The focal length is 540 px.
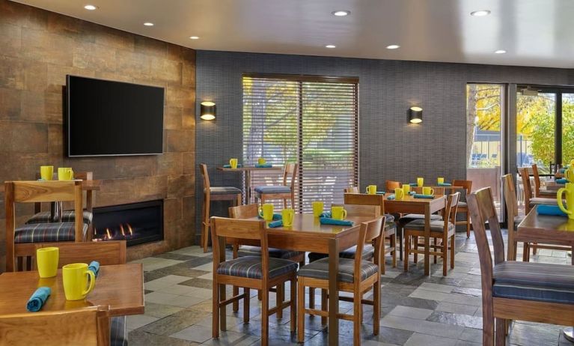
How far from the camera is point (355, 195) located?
526 centimetres

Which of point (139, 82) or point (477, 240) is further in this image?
point (139, 82)

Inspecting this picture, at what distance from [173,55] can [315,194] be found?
2.89 meters

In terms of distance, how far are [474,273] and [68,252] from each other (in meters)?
4.38

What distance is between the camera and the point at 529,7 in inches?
205

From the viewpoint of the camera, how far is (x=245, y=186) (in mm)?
7680

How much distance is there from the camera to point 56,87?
5496 millimetres

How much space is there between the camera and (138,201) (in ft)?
21.4

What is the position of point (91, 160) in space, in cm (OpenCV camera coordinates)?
(-214, -14, 588)

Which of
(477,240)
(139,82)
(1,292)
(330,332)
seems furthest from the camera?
(139,82)

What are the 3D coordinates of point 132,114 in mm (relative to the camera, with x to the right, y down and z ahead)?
(-1825, -696, 6359)

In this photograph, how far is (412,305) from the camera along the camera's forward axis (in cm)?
443

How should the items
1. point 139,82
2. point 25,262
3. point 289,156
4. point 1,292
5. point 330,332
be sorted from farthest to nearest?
point 289,156
point 139,82
point 25,262
point 330,332
point 1,292

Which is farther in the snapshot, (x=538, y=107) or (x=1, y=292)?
(x=538, y=107)

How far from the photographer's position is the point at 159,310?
14.1 ft

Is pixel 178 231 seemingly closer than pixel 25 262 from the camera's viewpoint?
No

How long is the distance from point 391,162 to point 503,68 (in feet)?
8.26

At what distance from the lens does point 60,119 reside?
5.55 metres

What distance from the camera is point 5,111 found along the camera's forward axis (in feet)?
16.4

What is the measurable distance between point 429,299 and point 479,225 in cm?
225

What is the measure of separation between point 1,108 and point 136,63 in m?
1.82

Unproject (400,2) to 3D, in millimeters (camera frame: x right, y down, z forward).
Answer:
(1069, -1600, 5047)

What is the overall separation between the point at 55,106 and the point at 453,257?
14.6ft
